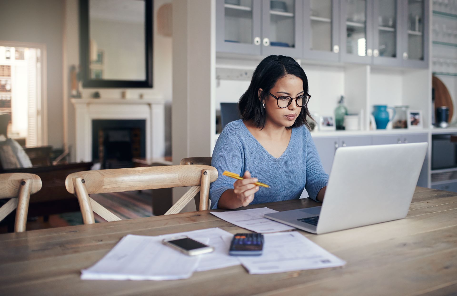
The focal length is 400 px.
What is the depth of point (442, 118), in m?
4.086
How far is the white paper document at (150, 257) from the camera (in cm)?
73.5
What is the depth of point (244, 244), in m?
0.787
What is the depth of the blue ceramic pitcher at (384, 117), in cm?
375.4
